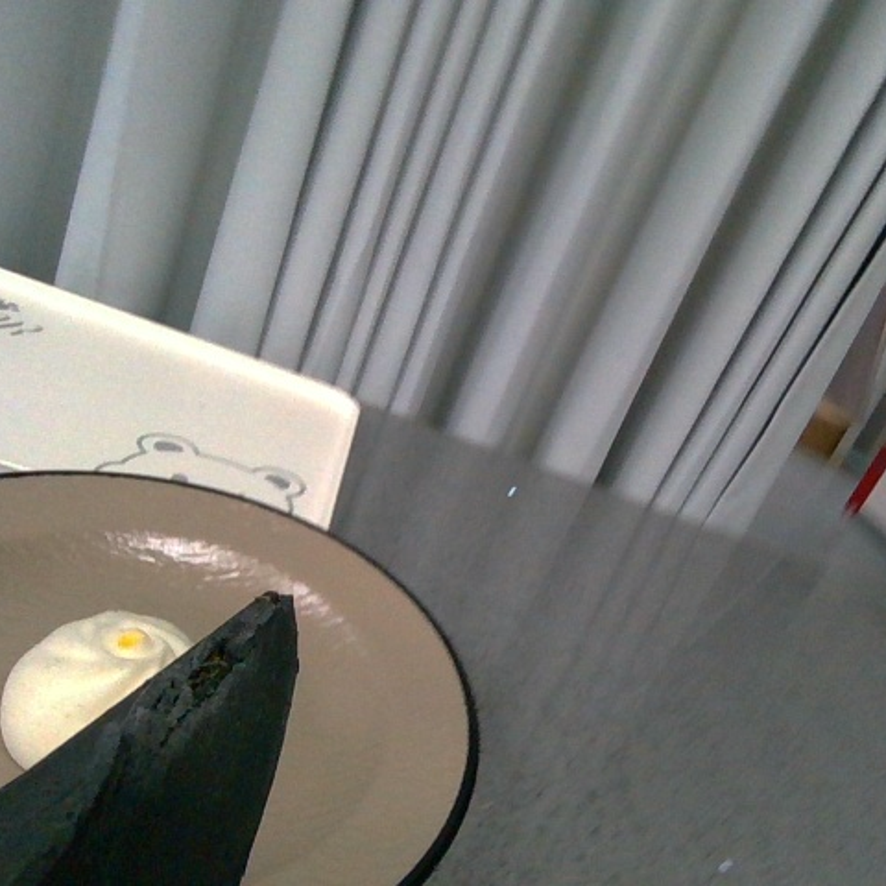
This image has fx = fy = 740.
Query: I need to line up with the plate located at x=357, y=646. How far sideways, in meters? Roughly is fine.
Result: 0.08 m left, approximately.
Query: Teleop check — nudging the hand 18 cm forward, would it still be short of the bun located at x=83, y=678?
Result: no
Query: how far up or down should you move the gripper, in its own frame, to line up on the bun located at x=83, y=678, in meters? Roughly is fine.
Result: The gripper should go 0.09 m down.
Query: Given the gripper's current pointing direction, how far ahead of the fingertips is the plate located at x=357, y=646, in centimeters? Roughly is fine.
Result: 14 cm from the fingertips.
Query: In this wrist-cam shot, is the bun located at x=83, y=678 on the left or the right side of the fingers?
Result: For the bun located at x=83, y=678, it's left.
